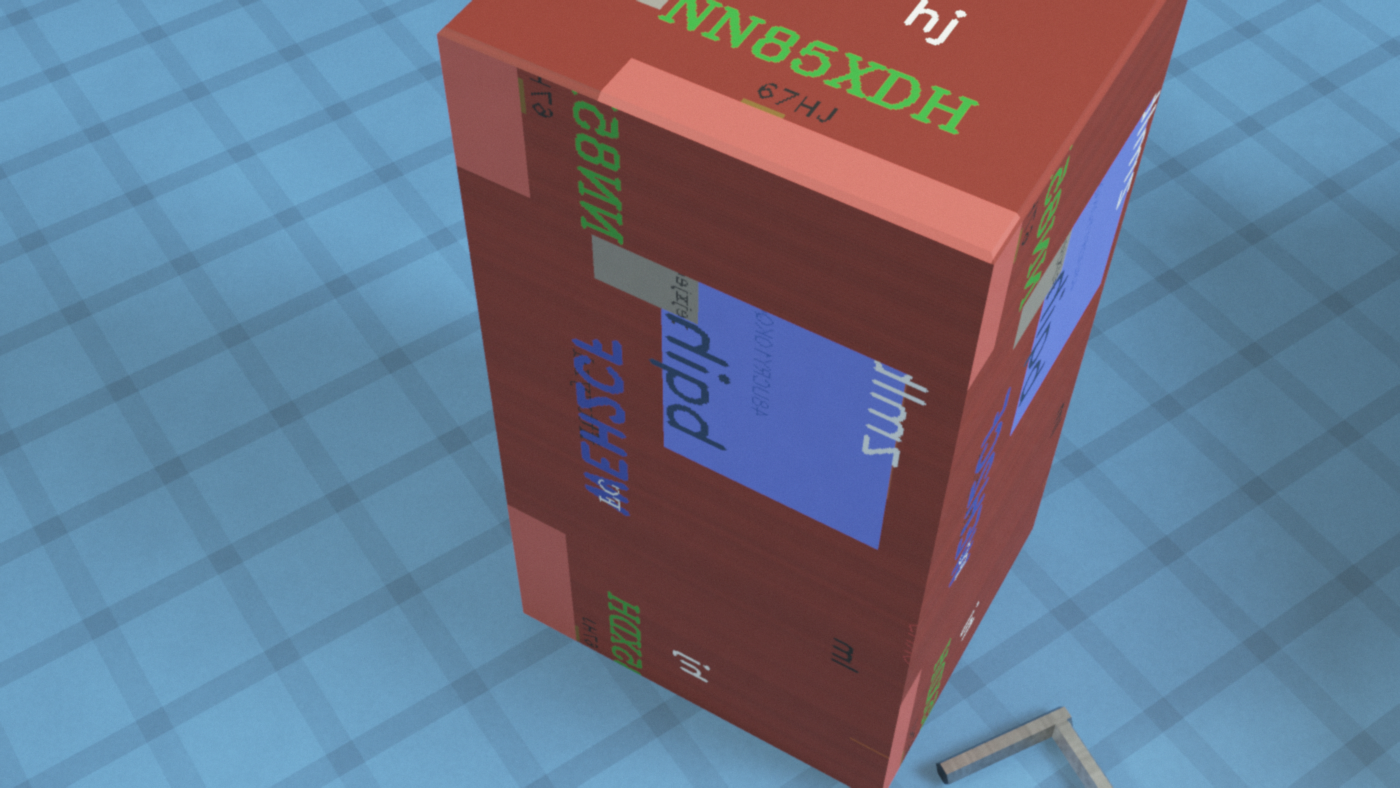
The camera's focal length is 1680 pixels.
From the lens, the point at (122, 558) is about 12 inches away.
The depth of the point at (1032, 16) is 8 inches.
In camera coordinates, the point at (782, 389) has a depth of 8 inches.
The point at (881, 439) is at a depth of 8 inches.
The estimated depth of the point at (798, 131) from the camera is 7 inches.
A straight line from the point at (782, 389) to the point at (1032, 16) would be 2 inches long.
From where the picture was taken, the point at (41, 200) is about 14 inches away.
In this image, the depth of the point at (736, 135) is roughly 7 inches.
